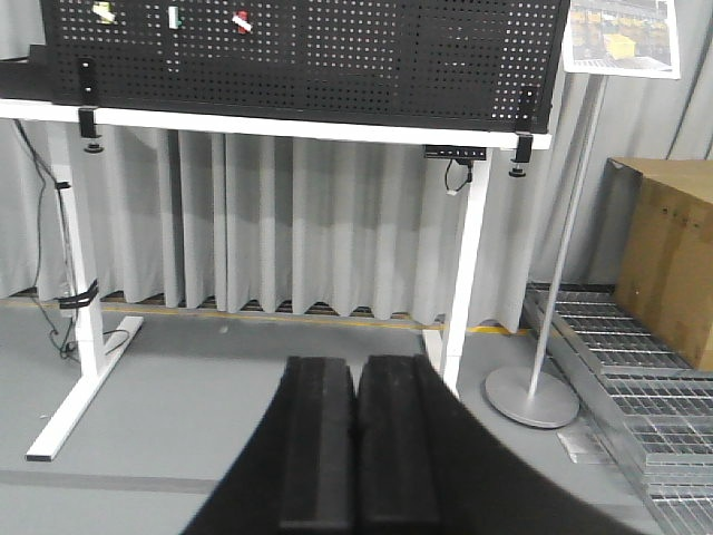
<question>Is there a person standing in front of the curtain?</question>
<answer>No, there is not.</answer>
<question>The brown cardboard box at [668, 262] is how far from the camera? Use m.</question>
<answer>~1.63 m.</answer>
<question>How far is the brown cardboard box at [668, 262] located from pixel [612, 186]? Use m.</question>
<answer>~0.47 m.</answer>
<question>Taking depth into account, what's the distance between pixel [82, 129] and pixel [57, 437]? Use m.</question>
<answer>~0.81 m.</answer>
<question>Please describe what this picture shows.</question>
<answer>The picture shows a white-legged table with a black perforated panel along its front edge, standing on a grey floor before a pale curtain, with a round-based stand and a brown box to the right and dark gripper fingers in the foreground.</answer>
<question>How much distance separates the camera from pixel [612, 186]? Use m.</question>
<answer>~2.02 m.</answer>
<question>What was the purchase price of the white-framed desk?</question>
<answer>The photo cannot show its price.</answer>
